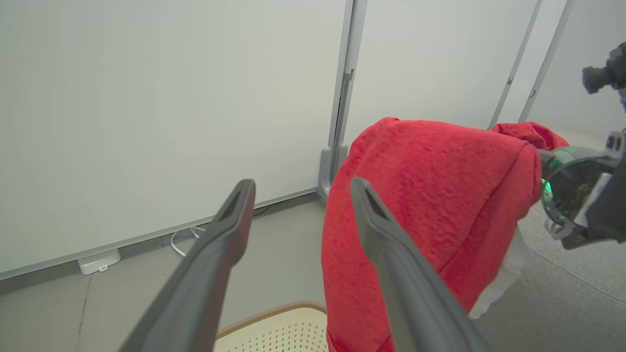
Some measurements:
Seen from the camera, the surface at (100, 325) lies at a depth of 54.1cm.
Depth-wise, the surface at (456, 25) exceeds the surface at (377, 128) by 68.9cm.
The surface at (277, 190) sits 86.9cm from the camera.
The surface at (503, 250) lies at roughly 17.7cm from the camera.
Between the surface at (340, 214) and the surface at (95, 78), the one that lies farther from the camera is the surface at (95, 78).
